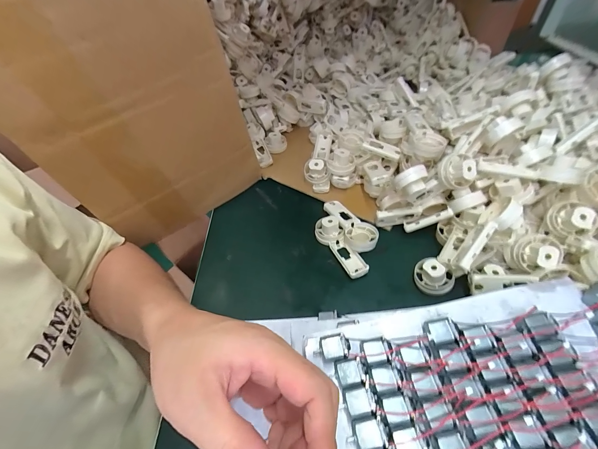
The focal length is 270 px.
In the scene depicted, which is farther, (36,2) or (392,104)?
(392,104)

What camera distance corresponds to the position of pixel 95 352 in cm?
25.9

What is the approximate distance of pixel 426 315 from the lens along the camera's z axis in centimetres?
23.5

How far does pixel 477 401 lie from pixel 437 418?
30mm

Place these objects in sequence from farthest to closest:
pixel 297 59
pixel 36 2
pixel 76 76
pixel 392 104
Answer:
pixel 297 59 → pixel 392 104 → pixel 76 76 → pixel 36 2

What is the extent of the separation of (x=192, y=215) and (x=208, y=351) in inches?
10.72

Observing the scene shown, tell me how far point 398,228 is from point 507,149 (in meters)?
0.16

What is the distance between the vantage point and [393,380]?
0.20 metres

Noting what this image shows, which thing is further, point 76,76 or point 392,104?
point 392,104

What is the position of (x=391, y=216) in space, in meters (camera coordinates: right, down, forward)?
(0.119, -0.010, 0.349)

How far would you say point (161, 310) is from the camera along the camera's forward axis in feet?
0.64

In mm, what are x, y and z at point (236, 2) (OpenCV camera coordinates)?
(-120, -426, 521)

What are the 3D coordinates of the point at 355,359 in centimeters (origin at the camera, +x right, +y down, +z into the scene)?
(4.4, 10.6, 21.3)

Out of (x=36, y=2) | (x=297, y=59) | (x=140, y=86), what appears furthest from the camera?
(x=297, y=59)

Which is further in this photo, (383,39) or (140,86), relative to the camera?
(383,39)

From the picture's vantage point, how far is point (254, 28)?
58.9cm

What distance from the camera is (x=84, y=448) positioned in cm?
22.0

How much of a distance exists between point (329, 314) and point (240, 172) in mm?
242

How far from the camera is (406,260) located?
12.96 inches

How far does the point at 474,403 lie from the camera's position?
0.19m

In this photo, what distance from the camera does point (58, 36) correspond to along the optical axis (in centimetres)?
21.5

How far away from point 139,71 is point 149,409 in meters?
0.34

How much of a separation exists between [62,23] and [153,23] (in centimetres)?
6.6
